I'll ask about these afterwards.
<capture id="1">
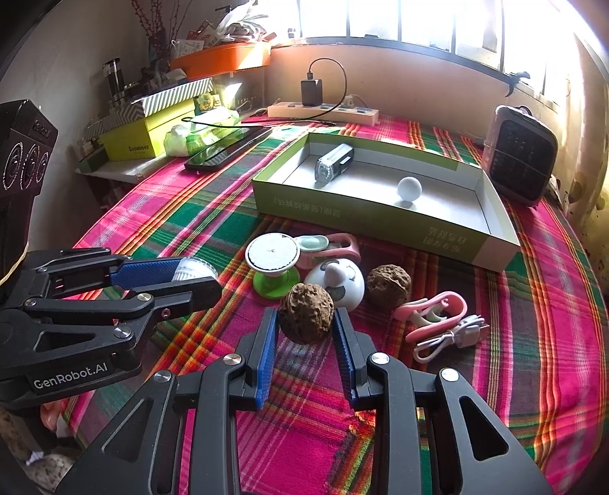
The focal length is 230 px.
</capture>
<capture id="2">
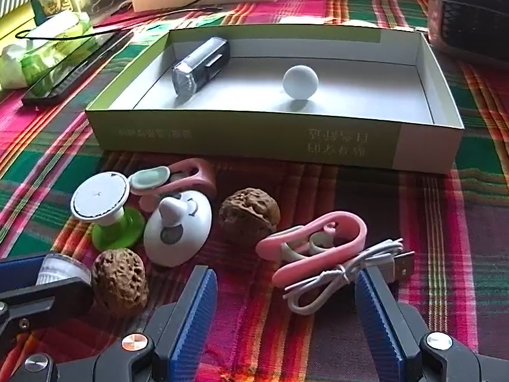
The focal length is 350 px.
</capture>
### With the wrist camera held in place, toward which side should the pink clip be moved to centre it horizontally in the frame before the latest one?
Left

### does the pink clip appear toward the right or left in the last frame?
Right

